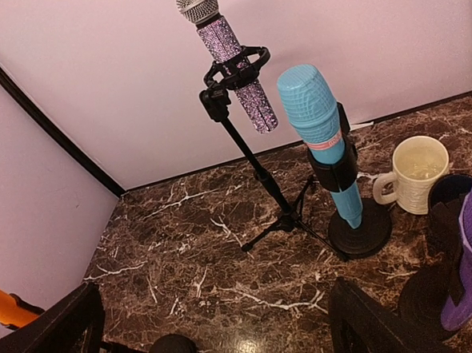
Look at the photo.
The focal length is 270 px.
In the camera image, is it false that the microphone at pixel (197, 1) isn't on the cream mug's left?
yes
Which side edge, right or left, could the cream mug reach with the shorter sideways trip?
right
If the image is read out row by row starting from the top, is the microphone reached before the cream mug?
yes
